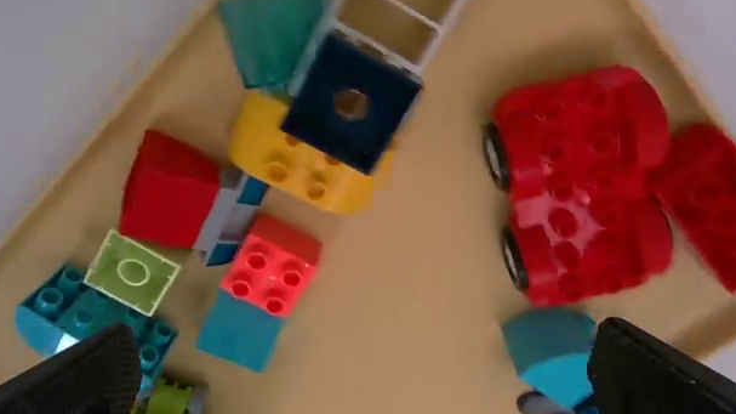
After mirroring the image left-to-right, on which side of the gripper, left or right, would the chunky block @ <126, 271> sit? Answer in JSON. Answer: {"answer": "right"}
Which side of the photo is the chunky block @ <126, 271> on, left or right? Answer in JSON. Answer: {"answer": "left"}
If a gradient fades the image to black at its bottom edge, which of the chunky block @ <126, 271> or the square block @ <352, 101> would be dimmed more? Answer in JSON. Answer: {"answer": "the chunky block"}
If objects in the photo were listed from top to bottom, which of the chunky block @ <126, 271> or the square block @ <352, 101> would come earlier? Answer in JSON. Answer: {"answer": "the square block"}
